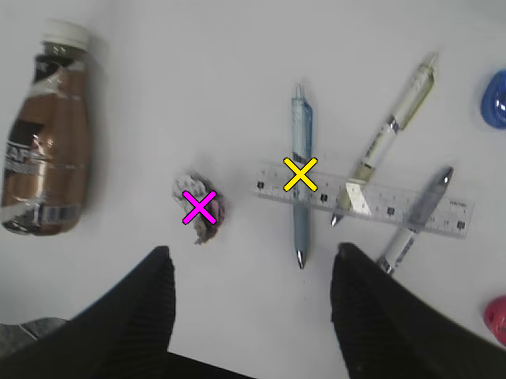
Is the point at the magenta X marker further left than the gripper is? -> Yep
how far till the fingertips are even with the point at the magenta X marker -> 16.5 cm
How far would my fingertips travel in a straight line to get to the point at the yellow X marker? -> 18.6 cm
